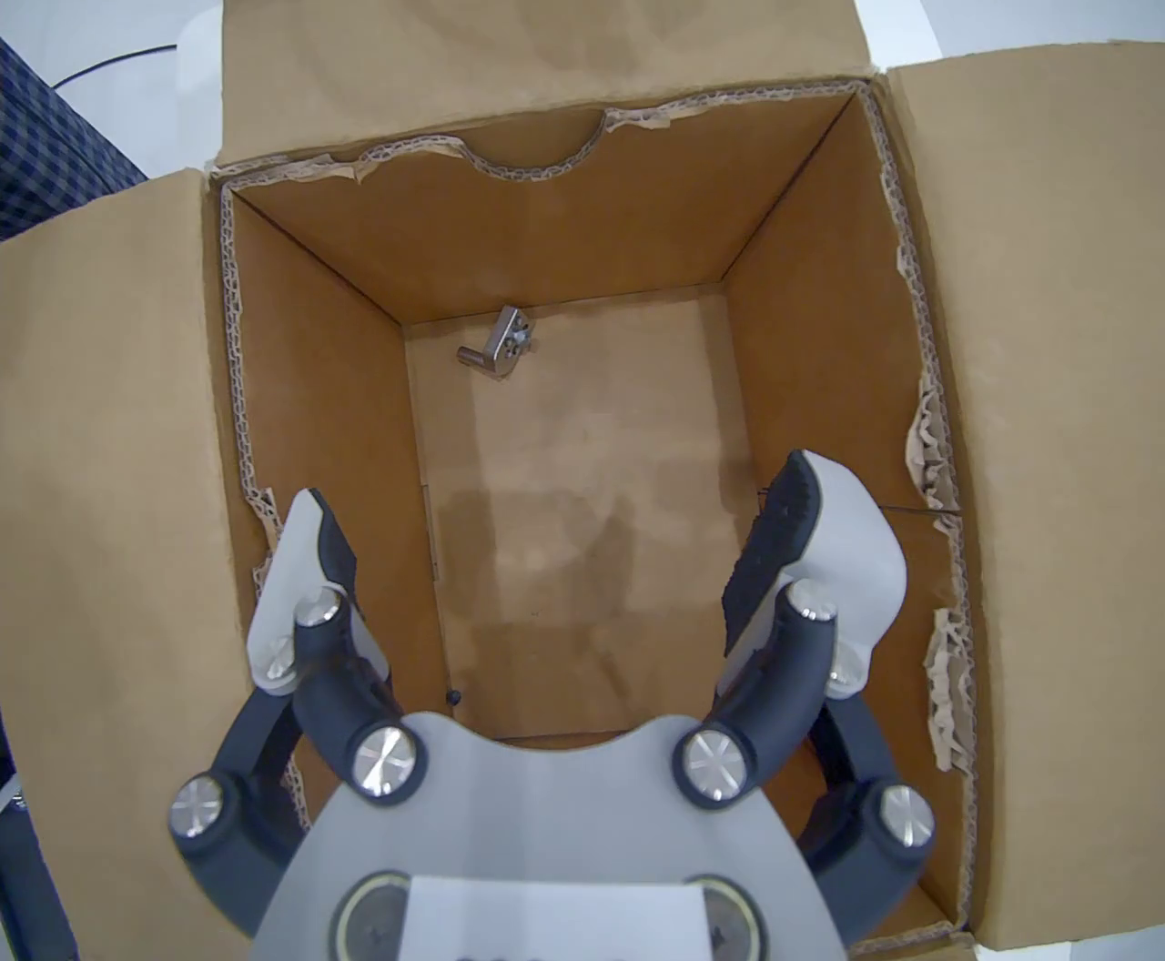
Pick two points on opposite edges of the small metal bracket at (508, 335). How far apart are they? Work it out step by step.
Actual size: about 4.5 cm
Edges: (476, 368), (526, 318)
Apparent size = sqrt((526 - 476)^2 + (368 - 318)^2) = 71 px
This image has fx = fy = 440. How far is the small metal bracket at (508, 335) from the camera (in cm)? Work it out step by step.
Distance = focal length * actual size / apparent size = 440 * 4.5 / 71 = 27.9 cm
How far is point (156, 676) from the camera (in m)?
0.138
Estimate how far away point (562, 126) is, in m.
0.144
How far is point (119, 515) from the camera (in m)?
0.139
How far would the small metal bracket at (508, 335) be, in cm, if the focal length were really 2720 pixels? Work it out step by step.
Distance = focal length * actual size / apparent size = 2720 * 4.5 / 71 = 172.4 cm
